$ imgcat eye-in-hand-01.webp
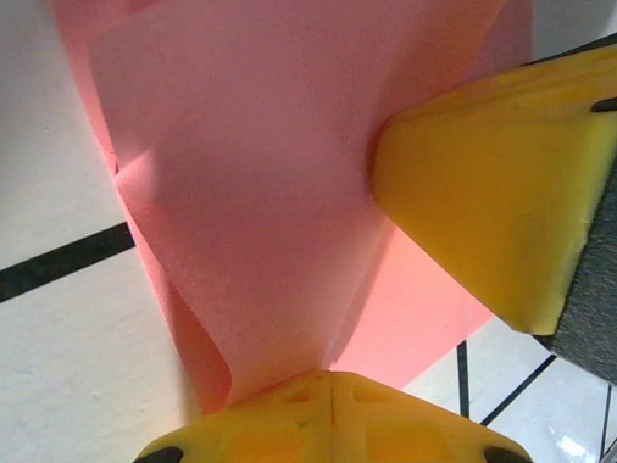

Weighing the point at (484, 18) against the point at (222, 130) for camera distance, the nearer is the point at (222, 130).
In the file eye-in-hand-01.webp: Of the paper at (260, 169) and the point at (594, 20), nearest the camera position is the paper at (260, 169).
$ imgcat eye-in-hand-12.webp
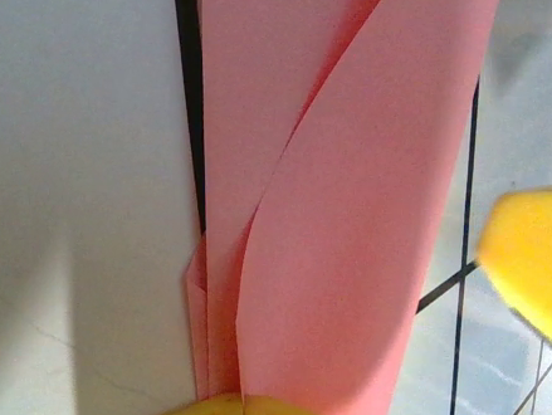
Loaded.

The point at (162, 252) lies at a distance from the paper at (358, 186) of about 4.8 centimeters.
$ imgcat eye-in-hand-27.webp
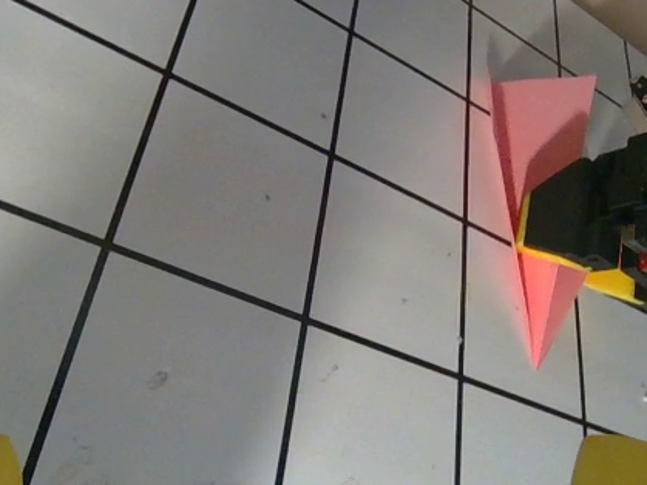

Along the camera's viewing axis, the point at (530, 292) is 38.9 centimeters out.
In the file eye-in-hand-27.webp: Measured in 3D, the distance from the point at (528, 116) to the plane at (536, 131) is 1.3 centimeters.
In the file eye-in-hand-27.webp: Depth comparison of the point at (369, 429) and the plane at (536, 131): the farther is the plane at (536, 131).
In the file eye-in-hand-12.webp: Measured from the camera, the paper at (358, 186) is 10.7 centimeters away.
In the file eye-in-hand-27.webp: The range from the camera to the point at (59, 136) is 26.0 centimeters.
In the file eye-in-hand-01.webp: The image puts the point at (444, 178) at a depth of 7.5 centimeters.
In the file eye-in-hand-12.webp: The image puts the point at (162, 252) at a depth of 7.5 centimeters.
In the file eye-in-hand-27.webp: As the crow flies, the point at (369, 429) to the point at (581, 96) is 25.8 centimeters.
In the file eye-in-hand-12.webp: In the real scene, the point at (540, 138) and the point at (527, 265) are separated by 11.2 centimeters, point to point.
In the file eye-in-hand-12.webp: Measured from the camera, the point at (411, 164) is 12.1 centimeters away.
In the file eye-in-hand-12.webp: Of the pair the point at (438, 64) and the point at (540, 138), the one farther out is the point at (540, 138).
